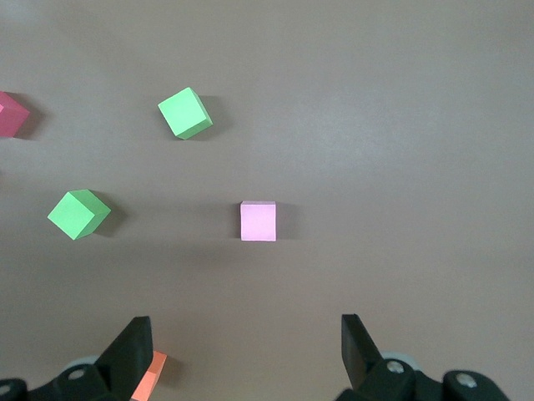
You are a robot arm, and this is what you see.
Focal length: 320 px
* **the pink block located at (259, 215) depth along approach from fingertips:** 385 mm.
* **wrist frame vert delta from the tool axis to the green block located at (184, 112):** Up: 163 mm.
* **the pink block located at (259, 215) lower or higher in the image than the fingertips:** Higher.
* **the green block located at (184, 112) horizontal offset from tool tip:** Left: 125 mm.
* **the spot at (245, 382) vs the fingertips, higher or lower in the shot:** Lower.
